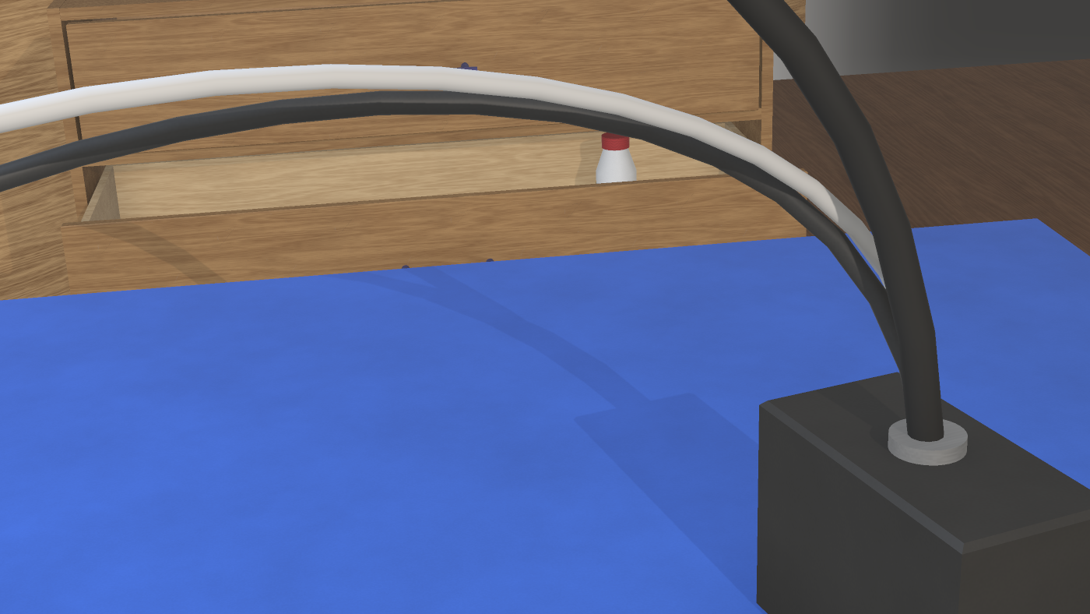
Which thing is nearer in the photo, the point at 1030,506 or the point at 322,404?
the point at 1030,506

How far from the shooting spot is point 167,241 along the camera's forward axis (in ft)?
4.862

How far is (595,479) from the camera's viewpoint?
65.6 centimetres

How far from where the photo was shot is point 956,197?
3420mm

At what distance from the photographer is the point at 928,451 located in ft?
1.580

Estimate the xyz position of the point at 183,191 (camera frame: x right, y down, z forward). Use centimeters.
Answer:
(-40.1, -12.8, 176.7)

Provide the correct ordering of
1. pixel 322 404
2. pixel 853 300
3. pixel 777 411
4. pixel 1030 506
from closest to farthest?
1. pixel 1030 506
2. pixel 777 411
3. pixel 322 404
4. pixel 853 300

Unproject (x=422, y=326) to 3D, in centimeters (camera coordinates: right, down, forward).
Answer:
(-6.3, 1.0, 82.3)

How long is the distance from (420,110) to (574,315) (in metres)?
0.399

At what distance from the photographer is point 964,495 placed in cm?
46.4

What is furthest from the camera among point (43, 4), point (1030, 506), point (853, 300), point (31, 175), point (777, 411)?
point (43, 4)

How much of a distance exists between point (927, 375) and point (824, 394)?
0.061m

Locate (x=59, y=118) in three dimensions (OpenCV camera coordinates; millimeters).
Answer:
(-102, -39, 334)

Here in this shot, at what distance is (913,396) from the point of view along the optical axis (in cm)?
48.1

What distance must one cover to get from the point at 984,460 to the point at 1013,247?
44.6 cm

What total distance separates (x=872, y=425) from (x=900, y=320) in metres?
0.052

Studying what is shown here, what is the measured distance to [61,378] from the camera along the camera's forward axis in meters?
0.776

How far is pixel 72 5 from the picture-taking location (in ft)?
5.238

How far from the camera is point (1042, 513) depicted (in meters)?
0.453

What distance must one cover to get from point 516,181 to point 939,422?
1350 mm

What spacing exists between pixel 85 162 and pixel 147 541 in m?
0.247

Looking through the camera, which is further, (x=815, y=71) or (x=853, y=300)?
(x=853, y=300)

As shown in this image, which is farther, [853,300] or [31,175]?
[853,300]
